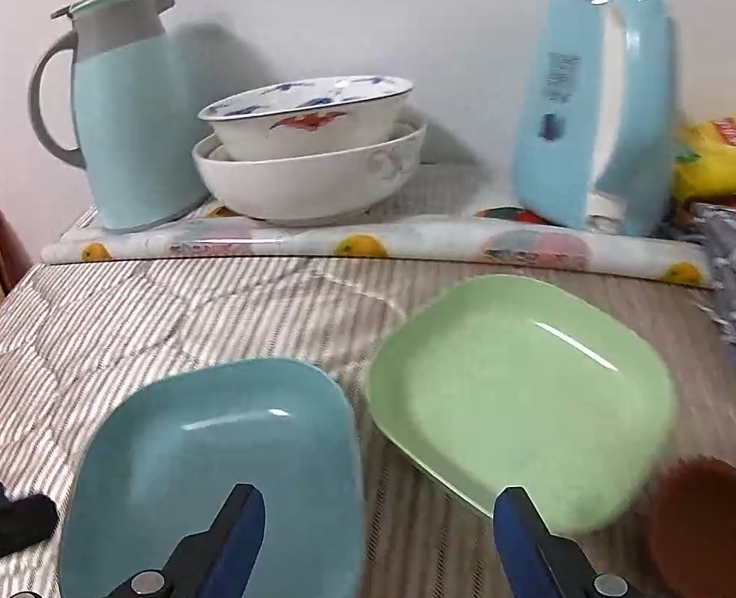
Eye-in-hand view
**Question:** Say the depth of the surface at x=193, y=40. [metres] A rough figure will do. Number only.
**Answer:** 0.42

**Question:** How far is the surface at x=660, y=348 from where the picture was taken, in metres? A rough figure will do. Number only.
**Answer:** 0.26

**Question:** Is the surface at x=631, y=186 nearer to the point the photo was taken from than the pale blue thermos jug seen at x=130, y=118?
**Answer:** Yep

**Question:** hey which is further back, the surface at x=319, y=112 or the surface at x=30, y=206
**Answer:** surface at x=30, y=206

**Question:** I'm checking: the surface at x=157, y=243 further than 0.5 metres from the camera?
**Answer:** Nope

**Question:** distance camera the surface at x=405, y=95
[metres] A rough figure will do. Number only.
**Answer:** 0.34

